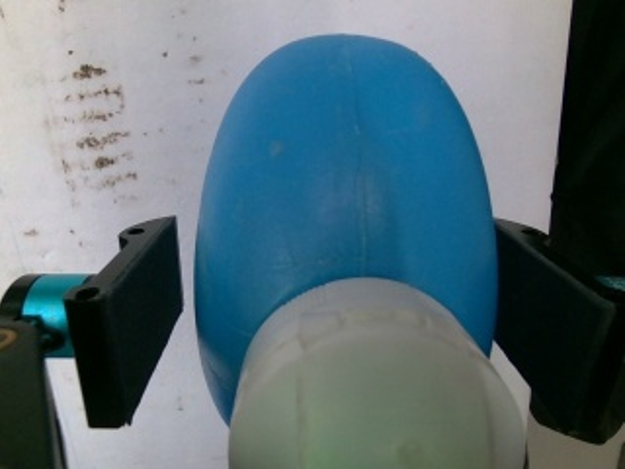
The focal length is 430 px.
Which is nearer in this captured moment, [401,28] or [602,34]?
[401,28]

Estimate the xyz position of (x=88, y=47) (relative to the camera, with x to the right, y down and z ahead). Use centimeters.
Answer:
(-11.1, -9.3, 20.3)

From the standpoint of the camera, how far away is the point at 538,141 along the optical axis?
0.750 feet

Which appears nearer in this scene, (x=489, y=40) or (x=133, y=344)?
(x=133, y=344)

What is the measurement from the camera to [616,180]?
0.26 metres

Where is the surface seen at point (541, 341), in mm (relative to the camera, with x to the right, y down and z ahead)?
(44, 20, 83)

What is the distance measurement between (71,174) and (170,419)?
0.16m

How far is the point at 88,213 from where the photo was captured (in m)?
0.23

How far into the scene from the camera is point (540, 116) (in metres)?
0.23

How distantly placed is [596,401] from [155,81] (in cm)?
21.4

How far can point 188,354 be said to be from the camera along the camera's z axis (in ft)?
0.84

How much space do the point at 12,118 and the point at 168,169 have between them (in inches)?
3.31

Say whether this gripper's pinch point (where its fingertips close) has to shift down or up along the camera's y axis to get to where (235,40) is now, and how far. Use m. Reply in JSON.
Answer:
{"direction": "up", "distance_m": 0.103}

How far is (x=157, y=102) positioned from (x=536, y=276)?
0.19m

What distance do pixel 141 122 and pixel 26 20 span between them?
0.07 meters

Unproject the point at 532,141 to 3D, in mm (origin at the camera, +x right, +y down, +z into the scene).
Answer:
(115, -49, 228)

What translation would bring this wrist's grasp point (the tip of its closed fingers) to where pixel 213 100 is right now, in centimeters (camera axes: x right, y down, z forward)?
(-5.4, -7.6, 10.0)

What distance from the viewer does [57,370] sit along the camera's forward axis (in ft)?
0.83

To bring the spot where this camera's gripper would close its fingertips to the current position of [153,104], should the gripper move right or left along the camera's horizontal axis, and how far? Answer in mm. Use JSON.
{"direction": "left", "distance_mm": 85}

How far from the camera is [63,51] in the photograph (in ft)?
0.67

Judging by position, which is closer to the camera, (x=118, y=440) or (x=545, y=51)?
(x=545, y=51)

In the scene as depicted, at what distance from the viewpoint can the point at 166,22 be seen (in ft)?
0.66

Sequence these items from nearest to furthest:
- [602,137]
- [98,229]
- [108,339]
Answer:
1. [108,339]
2. [98,229]
3. [602,137]

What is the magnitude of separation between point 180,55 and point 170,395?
0.20 m

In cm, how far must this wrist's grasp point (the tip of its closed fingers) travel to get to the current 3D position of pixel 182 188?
13.8

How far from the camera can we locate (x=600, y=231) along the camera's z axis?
0.27 m

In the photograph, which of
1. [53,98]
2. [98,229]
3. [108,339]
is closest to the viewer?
[108,339]
